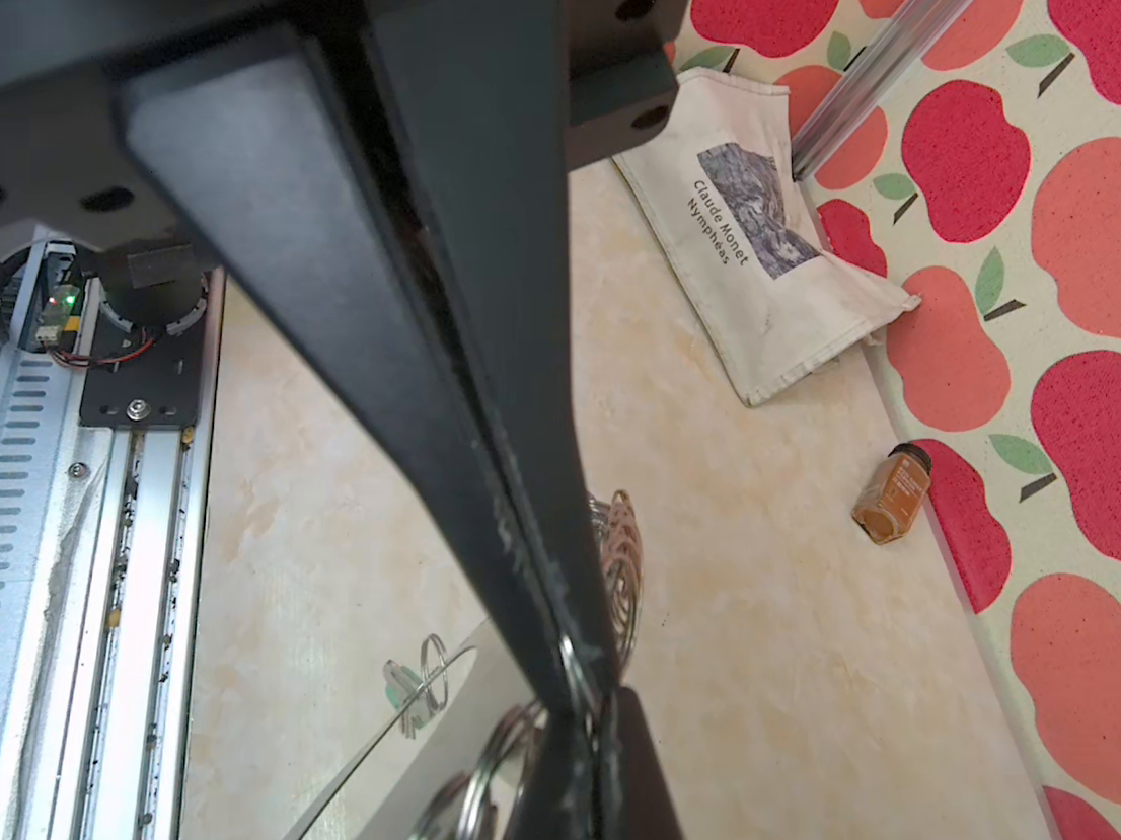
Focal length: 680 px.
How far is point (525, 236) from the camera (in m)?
0.07
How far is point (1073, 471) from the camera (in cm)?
66.6
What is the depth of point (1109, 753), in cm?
62.8
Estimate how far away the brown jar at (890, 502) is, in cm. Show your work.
Actual span ≈ 11.1 cm
Edge pixels: (868, 536), (924, 450)
Apparent span = √((924 - 868)² + (536 - 450)²) = 103 px
Distance from the camera = focal length × actual span / apparent span = 680 × 11.1 / 103 = 73.3 cm
